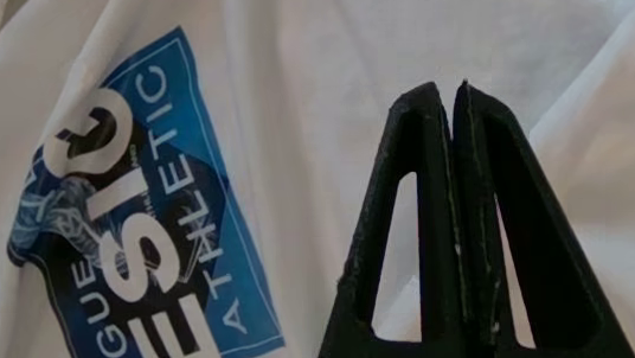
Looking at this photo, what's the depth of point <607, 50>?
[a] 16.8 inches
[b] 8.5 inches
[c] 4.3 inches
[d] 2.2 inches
b
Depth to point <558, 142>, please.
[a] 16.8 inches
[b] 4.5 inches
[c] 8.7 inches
c
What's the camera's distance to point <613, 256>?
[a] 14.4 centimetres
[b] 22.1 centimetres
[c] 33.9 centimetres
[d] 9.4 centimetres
b
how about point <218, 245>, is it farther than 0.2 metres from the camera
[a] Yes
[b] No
a
